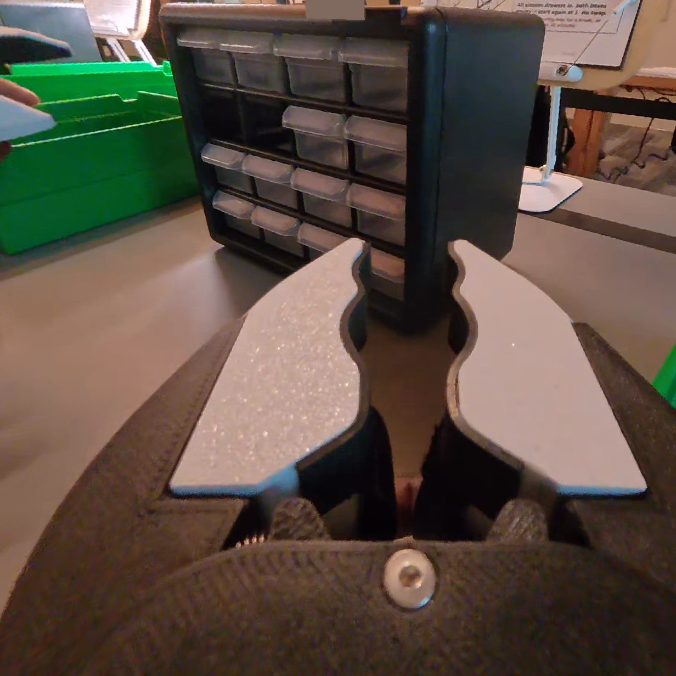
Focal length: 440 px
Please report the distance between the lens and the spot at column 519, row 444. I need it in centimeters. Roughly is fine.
7
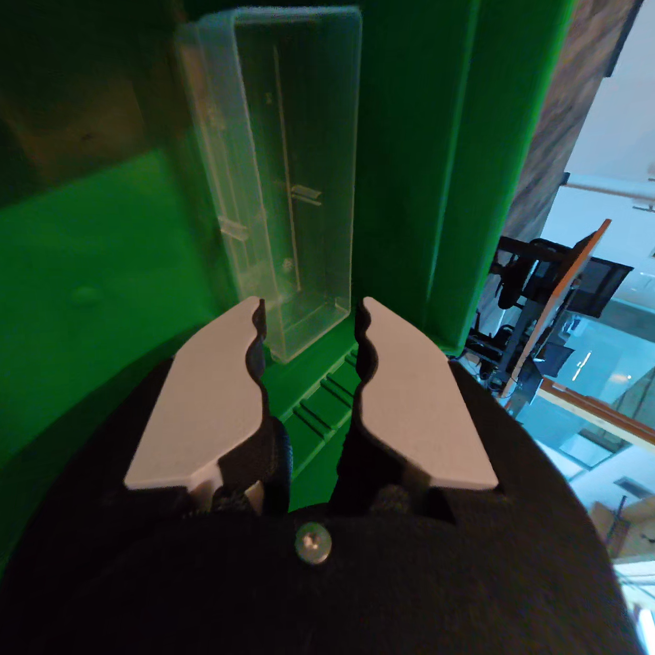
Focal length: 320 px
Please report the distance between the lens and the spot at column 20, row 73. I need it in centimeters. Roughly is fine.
8
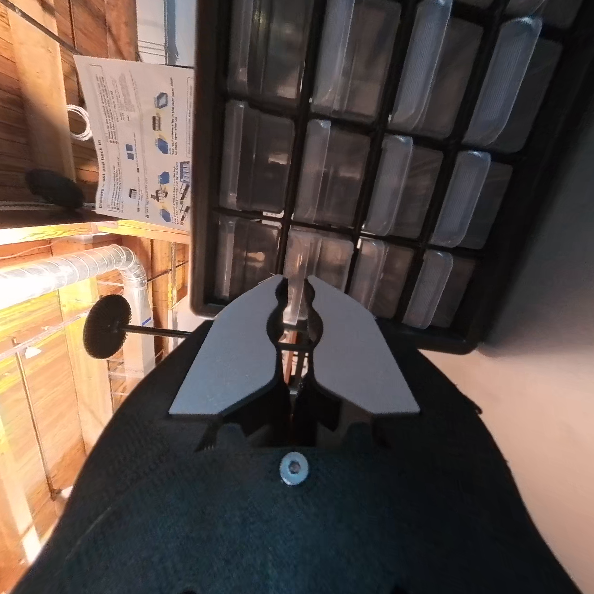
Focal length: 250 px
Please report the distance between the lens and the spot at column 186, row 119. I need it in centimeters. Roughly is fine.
46
